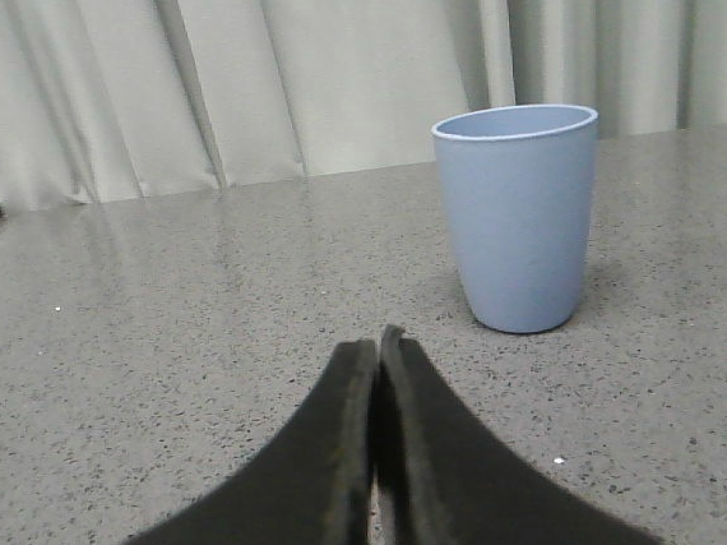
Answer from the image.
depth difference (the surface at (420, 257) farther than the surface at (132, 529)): 0.20 meters
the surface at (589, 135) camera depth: 0.28 meters
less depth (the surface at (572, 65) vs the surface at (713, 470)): The surface at (713, 470)
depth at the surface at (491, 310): 0.32 meters
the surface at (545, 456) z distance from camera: 0.24 meters
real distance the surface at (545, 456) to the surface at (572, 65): 0.53 meters
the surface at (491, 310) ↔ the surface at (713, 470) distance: 0.12 meters
